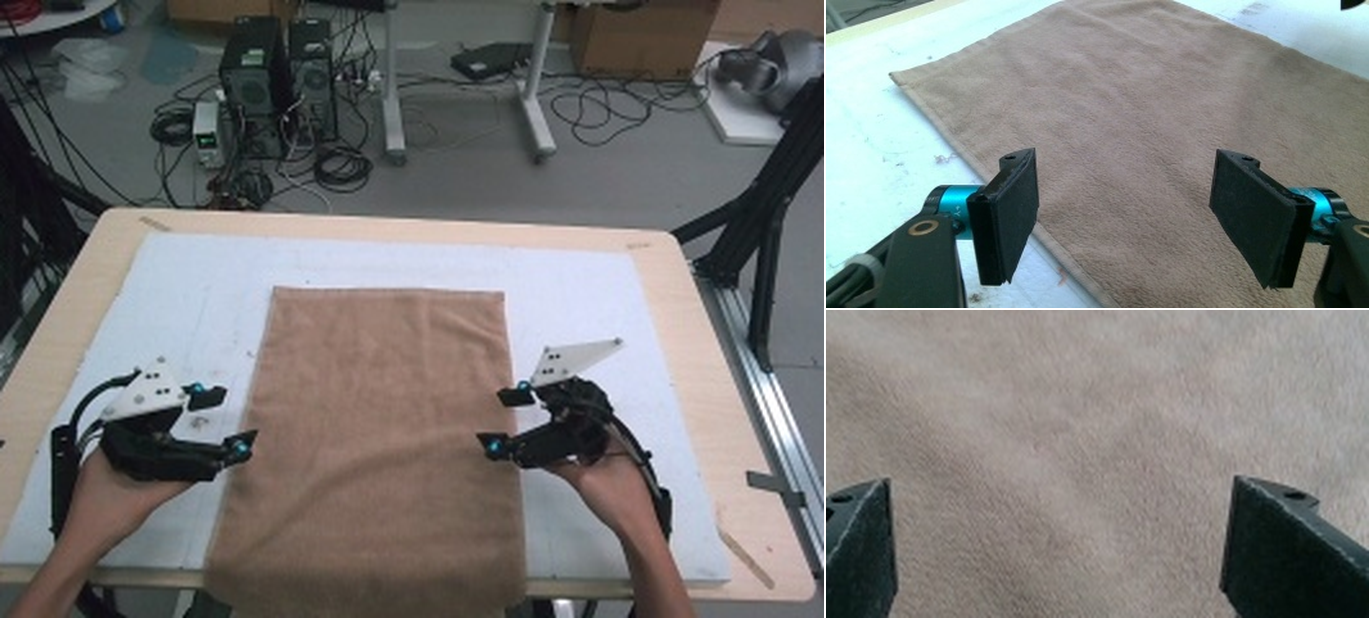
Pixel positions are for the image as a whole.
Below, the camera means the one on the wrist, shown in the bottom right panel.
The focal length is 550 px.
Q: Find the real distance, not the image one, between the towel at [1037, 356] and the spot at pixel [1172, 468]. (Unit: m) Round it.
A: 0.08
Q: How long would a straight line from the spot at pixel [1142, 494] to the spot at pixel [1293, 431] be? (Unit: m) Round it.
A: 0.06
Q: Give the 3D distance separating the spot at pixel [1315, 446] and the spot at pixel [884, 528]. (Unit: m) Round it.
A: 0.16
